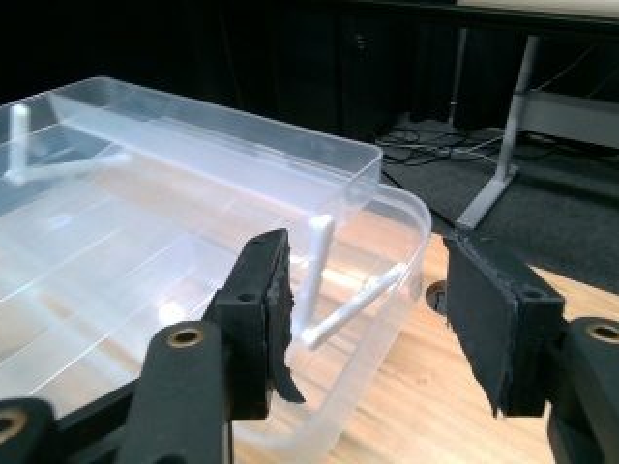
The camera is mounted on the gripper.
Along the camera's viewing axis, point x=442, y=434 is 1.0 ft out.
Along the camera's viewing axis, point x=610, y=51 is 4.7 ft out.
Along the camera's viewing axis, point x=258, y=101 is 5.5 ft out.
